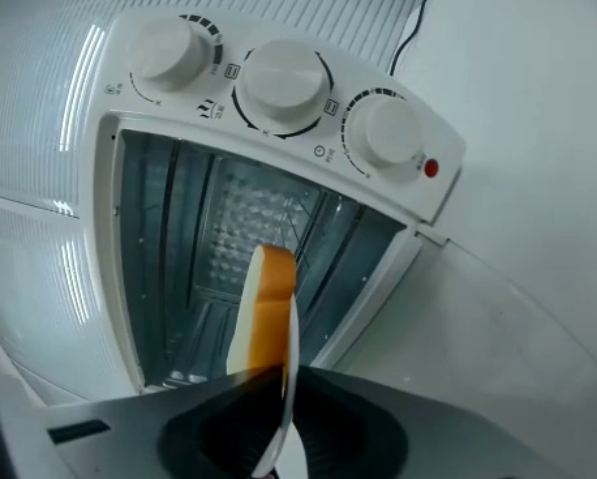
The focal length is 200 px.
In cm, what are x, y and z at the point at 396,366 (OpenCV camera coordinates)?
(7.9, 9.6, 12.6)

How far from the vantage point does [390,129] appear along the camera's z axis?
107 mm

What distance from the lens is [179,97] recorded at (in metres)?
0.083

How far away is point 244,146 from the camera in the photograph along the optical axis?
0.343 feet

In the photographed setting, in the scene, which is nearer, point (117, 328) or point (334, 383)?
point (334, 383)

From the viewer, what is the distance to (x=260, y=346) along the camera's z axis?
0.302 ft

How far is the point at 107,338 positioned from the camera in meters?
0.128

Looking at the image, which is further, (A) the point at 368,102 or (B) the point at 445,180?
(B) the point at 445,180

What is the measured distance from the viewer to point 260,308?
0.318 ft

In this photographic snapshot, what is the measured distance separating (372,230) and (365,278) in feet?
0.138

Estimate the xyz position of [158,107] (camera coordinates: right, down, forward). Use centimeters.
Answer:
(-7.3, -7.4, 8.4)

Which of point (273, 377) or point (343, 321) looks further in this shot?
point (343, 321)

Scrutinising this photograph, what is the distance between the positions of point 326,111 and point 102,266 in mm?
181

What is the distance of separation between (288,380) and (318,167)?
0.118 metres

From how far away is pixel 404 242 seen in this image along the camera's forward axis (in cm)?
14.1

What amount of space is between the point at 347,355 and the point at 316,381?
0.125 meters

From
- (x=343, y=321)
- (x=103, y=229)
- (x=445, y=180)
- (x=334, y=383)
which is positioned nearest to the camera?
(x=334, y=383)

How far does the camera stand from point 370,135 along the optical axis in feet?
0.350

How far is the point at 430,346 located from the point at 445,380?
0.025 meters

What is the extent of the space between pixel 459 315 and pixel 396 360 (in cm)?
6.0

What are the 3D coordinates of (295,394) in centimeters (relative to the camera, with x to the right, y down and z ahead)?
(-0.1, 7.9, 8.2)

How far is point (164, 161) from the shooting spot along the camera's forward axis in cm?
13.8

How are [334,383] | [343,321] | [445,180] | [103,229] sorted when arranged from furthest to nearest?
[343,321] > [445,180] > [103,229] > [334,383]
